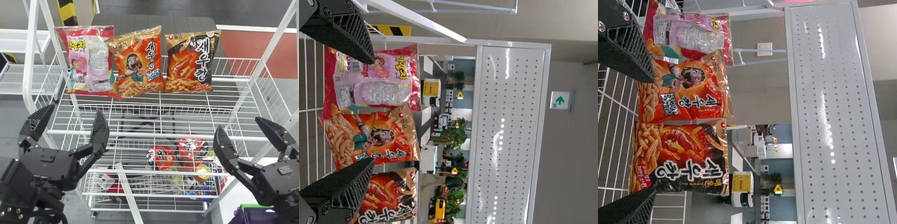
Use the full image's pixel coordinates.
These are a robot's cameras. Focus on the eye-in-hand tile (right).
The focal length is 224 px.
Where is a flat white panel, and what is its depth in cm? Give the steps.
Location: (836, 141)
Edge pixels: (793, 147), (881, 132)
Size in the image = sqrt((881 - 793)^2 + (147 - 132)^2) = 89 px
Actual size ≈ 19.6 cm
Depth = focal length * actual size / size in the image = 224 * 19.6 / 89 = 49.3 cm
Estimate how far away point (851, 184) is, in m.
0.461
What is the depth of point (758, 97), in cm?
179.2
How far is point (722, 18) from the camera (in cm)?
61.4
